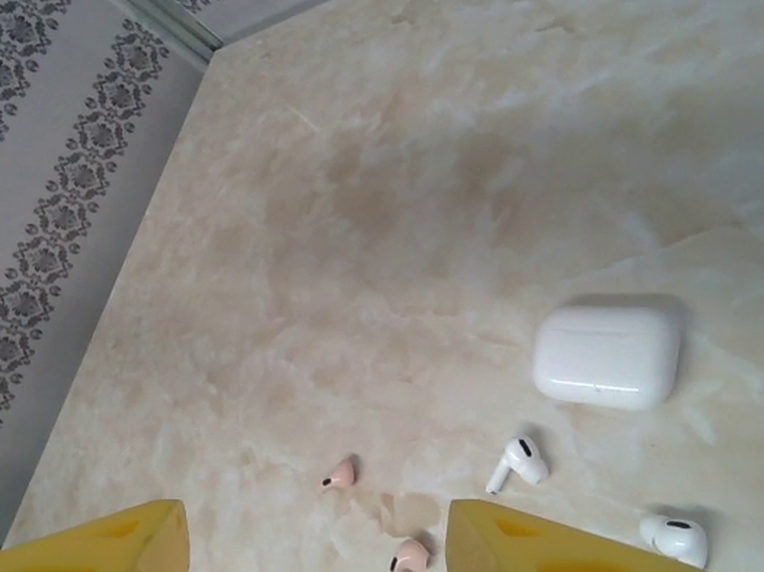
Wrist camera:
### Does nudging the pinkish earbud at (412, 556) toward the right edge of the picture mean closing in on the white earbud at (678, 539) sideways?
Yes.

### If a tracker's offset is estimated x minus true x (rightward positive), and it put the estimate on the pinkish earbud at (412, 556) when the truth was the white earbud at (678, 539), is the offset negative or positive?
Negative.

